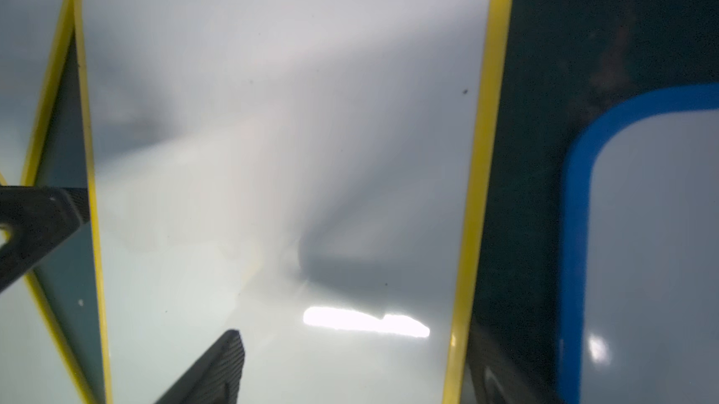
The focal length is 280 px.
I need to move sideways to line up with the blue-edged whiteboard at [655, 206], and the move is 8.2 cm to the right.
